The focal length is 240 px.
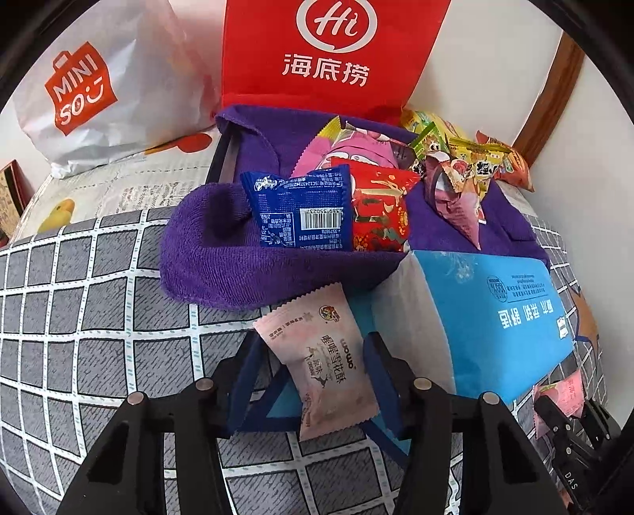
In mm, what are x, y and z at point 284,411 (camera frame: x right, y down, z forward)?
(-14, 67, 107)

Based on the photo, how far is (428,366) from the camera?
0.303 ft

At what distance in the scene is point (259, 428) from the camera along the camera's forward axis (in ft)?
0.330

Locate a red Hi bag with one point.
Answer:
[333, 56]

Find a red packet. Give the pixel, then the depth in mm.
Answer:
[380,210], 127 mm

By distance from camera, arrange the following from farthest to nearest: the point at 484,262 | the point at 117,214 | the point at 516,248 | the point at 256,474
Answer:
the point at 516,248 → the point at 117,214 → the point at 484,262 → the point at 256,474

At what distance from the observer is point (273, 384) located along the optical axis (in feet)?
0.371

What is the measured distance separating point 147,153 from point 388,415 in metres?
0.306

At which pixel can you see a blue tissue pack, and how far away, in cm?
(503,313), 9.2 cm

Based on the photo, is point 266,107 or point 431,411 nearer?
point 431,411

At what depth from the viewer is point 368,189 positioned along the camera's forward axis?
0.410 feet

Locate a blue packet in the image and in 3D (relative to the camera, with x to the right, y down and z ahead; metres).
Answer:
(305,210), at (-0.004, -0.034, 0.126)

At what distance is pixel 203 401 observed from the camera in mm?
65

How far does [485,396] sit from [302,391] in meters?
0.080

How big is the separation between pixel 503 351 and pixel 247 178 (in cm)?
16.2

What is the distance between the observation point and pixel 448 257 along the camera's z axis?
0.105 metres

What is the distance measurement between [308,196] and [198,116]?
0.219 m

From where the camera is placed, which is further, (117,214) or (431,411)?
(117,214)

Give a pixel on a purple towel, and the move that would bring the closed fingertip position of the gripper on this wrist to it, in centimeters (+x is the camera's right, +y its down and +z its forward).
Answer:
(238,258), offset (-3.3, -4.3, -2.3)

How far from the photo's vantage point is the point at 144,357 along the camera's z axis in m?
0.104

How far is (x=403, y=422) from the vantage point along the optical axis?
6.2 centimetres

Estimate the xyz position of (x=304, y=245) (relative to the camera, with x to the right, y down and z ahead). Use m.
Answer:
(-0.005, -0.016, 0.132)

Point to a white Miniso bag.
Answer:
(99,87)
